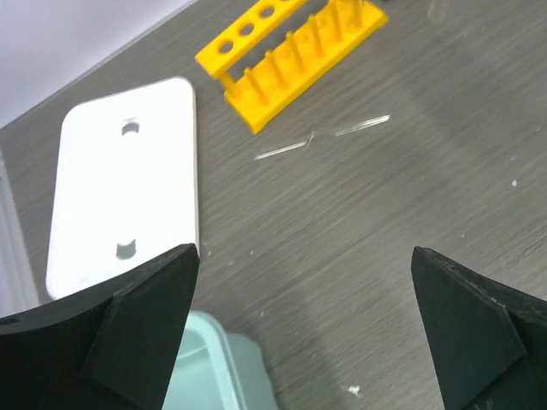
| gap fingertips the teal bin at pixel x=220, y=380 (cm) | 17.1 |
